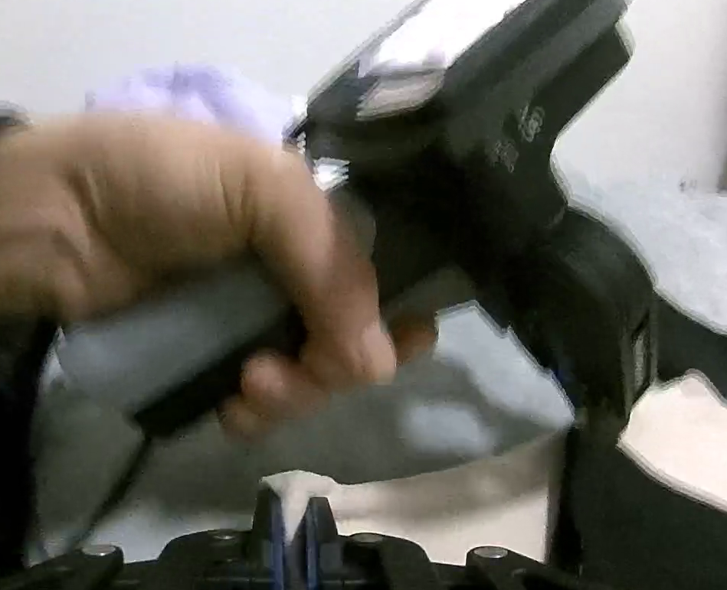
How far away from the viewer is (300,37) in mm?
1075

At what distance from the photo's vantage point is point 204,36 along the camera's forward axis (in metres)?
0.988

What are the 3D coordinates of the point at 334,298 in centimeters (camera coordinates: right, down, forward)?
(-0.7, 0.1, 14.2)

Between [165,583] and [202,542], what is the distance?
1.8cm

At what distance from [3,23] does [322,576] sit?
1091 millimetres

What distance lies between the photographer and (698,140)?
1.880 meters

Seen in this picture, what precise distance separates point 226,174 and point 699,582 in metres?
0.206

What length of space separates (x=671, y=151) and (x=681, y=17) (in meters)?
0.519

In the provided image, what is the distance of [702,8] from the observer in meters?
1.499

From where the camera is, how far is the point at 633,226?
46.8 centimetres

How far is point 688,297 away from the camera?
384mm

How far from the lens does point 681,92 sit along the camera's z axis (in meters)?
1.691

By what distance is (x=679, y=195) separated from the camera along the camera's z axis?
26.08 inches

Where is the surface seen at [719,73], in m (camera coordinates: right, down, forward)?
(1.356, -0.873, 1.721)

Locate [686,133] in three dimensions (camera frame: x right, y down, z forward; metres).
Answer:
(1.214, -0.633, 1.823)

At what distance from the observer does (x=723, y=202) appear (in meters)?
0.777
